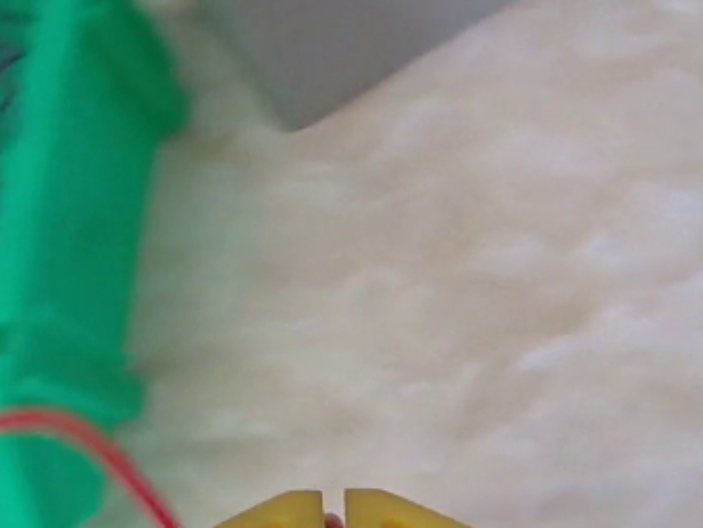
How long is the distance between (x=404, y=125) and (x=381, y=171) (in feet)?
0.054

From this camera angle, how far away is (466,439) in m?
0.217

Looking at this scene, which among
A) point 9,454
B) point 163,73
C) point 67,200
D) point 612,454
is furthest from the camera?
point 163,73

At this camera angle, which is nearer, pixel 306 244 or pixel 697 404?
pixel 697 404

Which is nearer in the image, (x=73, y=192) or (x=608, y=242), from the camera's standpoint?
(x=73, y=192)

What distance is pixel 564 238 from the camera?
9.05 inches

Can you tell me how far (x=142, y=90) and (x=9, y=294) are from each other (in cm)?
8.5

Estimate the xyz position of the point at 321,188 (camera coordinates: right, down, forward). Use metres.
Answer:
(-0.009, -0.023, 0.246)

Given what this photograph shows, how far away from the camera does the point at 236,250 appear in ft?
0.801

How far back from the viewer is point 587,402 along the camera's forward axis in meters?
0.215

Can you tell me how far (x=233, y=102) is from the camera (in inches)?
10.25

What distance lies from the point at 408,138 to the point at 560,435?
0.096 meters

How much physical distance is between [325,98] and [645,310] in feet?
0.356

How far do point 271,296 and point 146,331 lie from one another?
39mm

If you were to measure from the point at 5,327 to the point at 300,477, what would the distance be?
92 millimetres

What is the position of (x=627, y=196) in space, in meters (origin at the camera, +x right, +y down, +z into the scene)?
(0.077, -0.019, 0.231)

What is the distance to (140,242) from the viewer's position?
0.816 feet

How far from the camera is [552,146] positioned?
0.784 feet

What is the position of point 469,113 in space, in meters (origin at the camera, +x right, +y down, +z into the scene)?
(0.035, -0.046, 0.247)

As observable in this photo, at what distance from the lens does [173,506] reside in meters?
0.223

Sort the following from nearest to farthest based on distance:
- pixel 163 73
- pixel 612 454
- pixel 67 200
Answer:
pixel 67 200
pixel 612 454
pixel 163 73

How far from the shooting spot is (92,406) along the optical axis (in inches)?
7.64

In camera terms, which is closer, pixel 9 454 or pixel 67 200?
pixel 9 454
